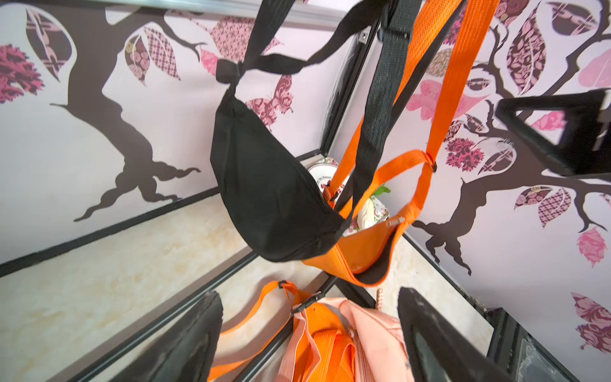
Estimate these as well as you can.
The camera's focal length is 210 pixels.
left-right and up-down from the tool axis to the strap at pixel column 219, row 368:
left: 0.15 m; down: 0.33 m
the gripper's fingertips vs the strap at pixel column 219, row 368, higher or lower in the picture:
higher
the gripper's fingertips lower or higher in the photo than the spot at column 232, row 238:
lower
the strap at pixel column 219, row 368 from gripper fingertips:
0.38 m
